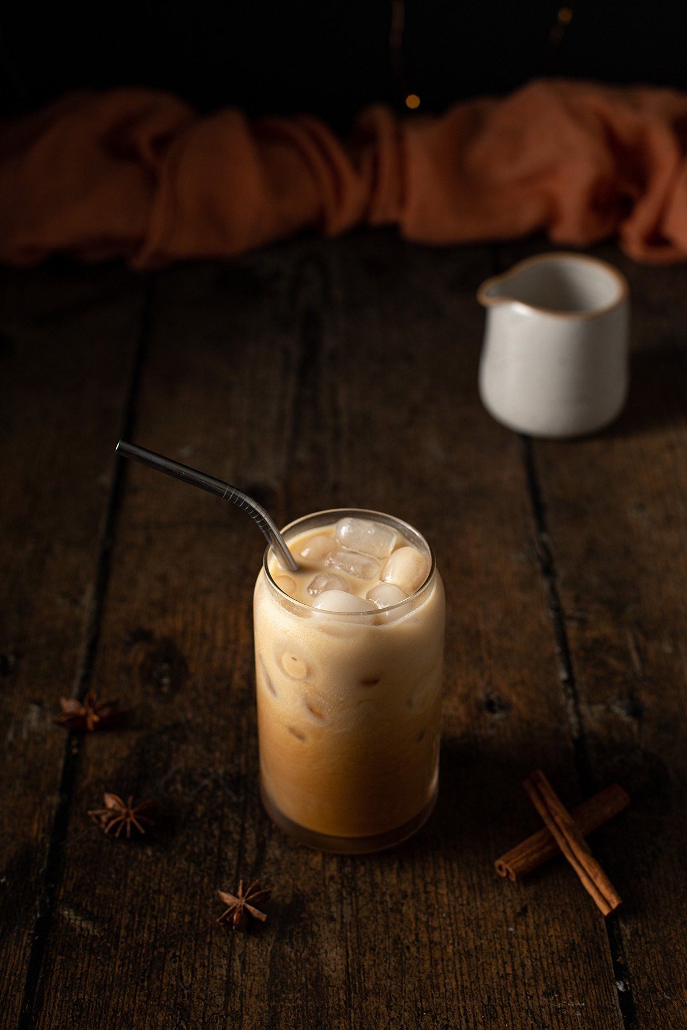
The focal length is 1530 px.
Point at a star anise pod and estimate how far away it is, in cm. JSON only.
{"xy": [87, 713], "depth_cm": 67.4}
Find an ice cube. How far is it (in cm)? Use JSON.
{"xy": [366, 537], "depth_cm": 60.6}
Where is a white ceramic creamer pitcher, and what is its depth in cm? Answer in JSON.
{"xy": [555, 345], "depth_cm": 81.4}
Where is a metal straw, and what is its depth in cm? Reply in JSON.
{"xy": [215, 489], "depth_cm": 57.1}
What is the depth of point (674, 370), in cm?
90.4
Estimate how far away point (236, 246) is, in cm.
101.9
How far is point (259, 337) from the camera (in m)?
0.94
